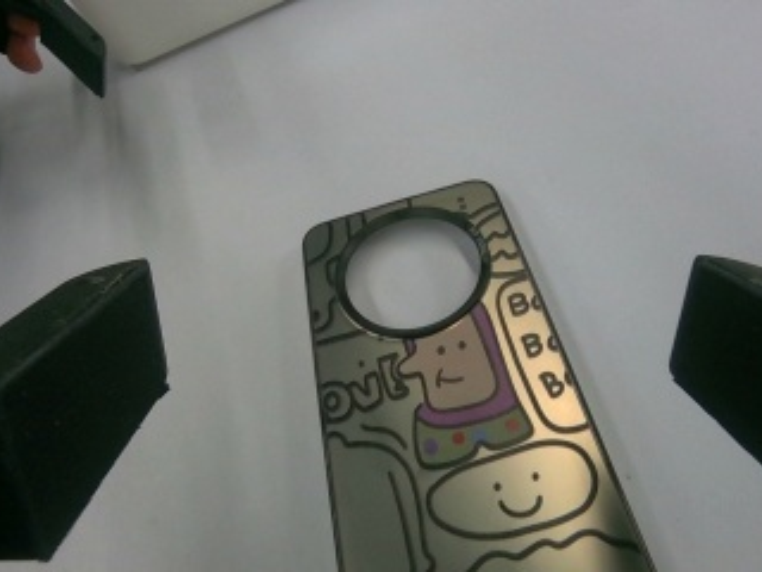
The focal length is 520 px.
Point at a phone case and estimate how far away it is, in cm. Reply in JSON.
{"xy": [475, 485], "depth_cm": 14.5}
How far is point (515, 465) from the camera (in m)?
0.145
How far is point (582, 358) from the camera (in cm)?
16.8
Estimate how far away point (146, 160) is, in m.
0.278
